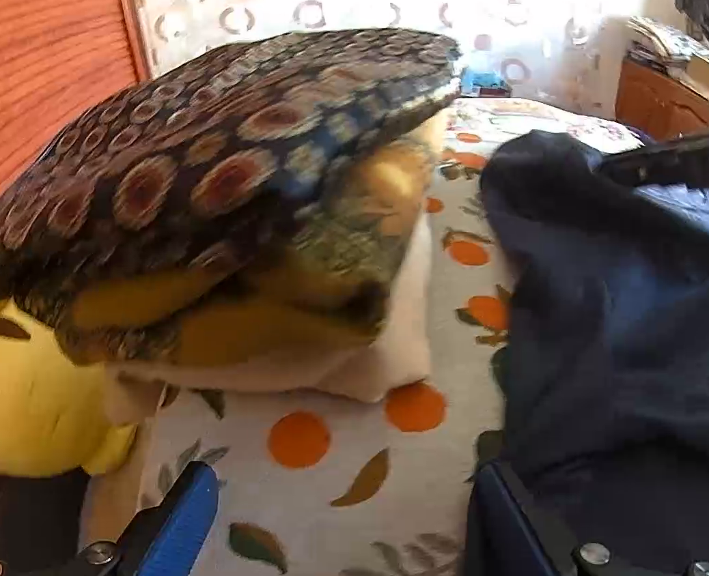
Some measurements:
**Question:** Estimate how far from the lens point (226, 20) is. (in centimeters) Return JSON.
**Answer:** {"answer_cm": 154.6}

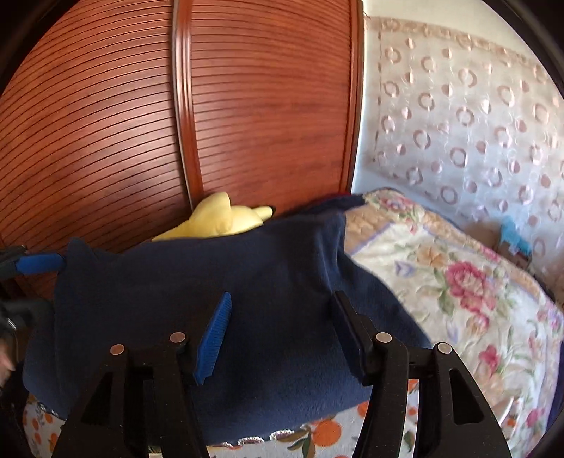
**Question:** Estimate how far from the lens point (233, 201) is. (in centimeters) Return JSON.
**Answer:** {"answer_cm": 72.3}

